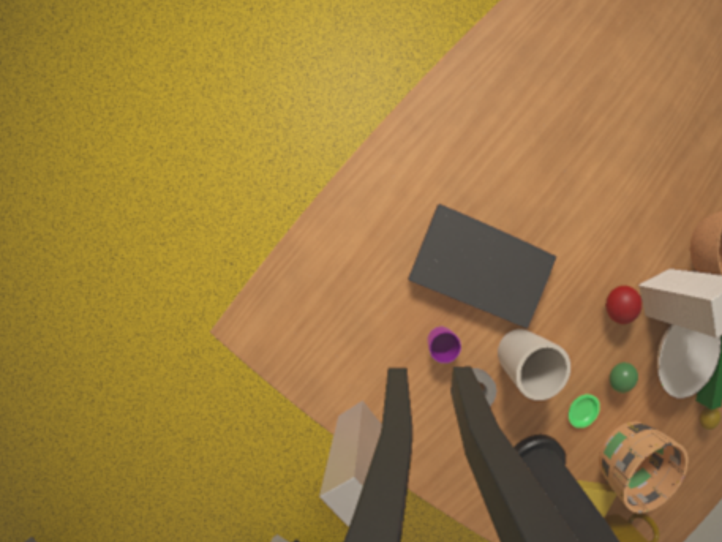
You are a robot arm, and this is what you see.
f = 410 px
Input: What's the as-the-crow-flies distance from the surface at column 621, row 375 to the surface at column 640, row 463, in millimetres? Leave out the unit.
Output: 195
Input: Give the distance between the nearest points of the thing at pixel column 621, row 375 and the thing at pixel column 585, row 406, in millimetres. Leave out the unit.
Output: 26
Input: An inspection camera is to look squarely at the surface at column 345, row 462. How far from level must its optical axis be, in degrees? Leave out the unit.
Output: 0
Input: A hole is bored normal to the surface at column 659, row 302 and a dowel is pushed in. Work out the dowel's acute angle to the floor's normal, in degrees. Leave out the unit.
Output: 90
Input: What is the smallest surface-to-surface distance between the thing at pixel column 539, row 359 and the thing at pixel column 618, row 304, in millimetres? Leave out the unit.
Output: 98
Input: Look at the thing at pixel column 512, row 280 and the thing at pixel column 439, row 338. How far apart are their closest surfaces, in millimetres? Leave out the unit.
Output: 36
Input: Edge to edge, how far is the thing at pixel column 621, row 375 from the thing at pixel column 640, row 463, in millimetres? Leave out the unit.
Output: 64
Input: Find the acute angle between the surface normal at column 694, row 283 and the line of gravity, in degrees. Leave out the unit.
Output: 90
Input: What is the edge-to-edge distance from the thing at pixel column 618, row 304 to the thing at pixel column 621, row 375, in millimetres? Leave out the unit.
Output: 57
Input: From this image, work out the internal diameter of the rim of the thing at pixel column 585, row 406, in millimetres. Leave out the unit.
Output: 42
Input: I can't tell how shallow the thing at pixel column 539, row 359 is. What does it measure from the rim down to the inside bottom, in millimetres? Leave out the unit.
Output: 86
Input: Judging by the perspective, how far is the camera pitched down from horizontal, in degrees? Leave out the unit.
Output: 85
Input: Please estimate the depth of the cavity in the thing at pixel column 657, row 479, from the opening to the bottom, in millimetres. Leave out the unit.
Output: 91
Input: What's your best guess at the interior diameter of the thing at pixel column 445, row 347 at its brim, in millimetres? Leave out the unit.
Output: 35
